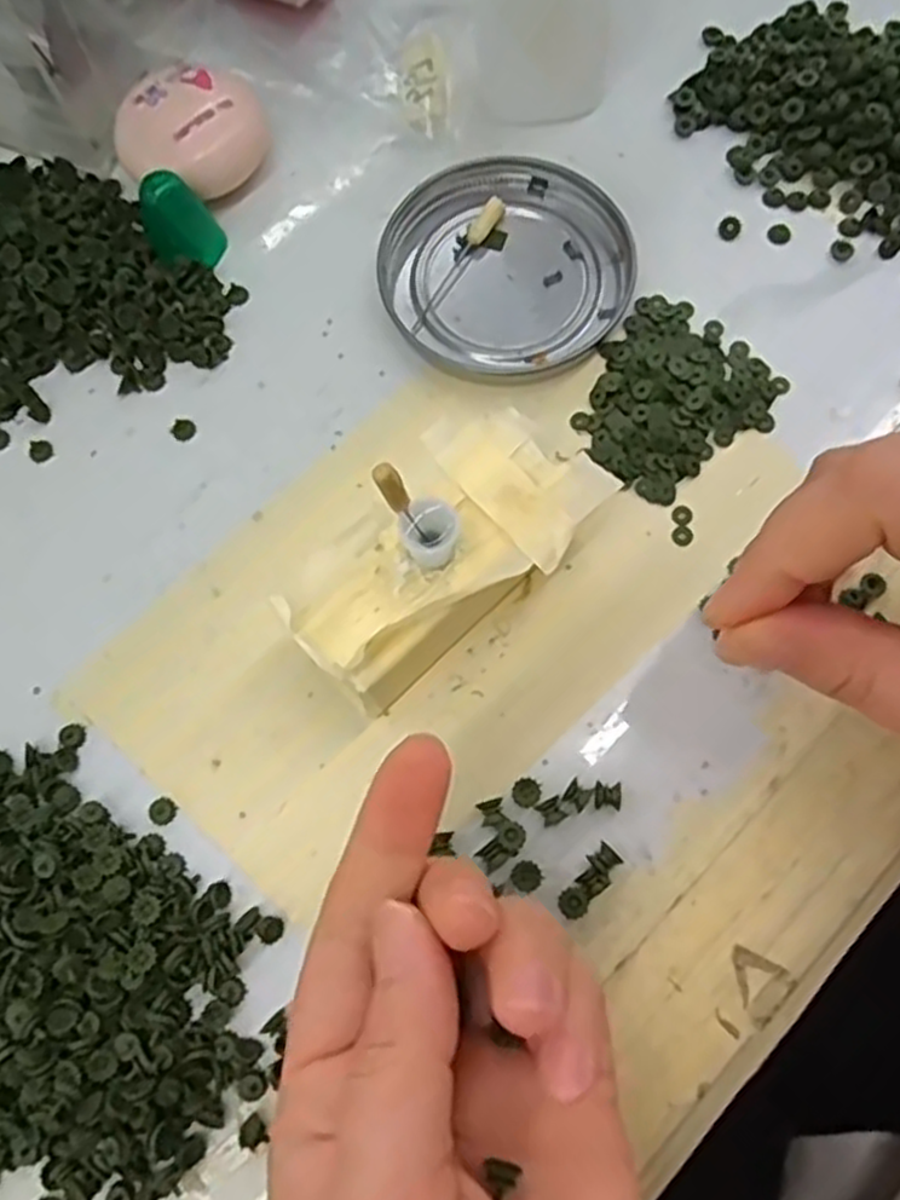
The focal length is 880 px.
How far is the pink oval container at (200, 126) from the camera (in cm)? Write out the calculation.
Edge pixels: (113, 134), (270, 134)
Physical size: about 5.2 cm
Size in pixels = 270 - 113 = 157 px
Depth = focal length * physical size / size in pixels = 880 * 5.2 / 157 = 29.1 cm
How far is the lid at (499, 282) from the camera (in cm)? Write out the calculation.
Edge pixels: (376, 268), (637, 268)
Physical size: about 8.4 cm
Size in pixels = 637 - 376 = 261 px
Depth = focal length * physical size / size in pixels = 880 * 8.4 / 261 = 28.3 cm
